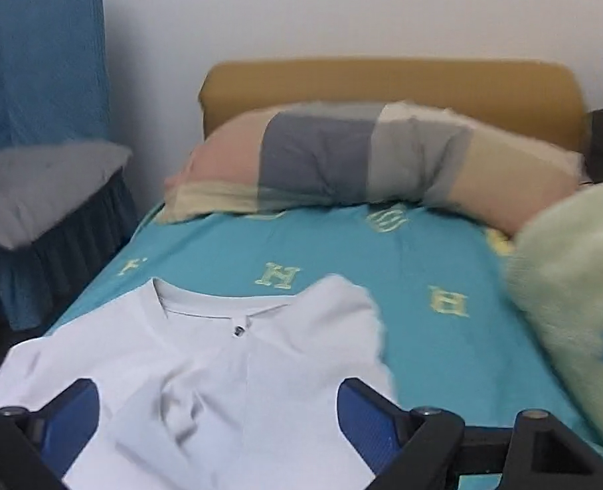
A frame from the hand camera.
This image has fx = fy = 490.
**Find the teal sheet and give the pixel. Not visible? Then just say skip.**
(443,336)

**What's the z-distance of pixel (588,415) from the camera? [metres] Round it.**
About 0.37 m

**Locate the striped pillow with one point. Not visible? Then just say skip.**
(377,157)

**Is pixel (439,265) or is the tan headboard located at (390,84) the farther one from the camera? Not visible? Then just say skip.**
The tan headboard located at (390,84)

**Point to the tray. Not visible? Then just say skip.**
skip

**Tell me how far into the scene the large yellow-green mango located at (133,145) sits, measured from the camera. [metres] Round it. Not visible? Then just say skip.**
skip

